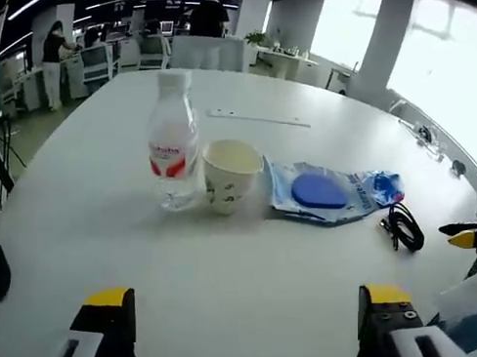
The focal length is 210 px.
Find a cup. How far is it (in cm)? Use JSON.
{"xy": [233, 163], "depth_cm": 25.9}
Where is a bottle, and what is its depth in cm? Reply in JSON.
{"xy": [174, 145], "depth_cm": 19.3}
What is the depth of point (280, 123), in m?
0.530
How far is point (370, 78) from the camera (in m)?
2.173
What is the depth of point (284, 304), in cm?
20.7
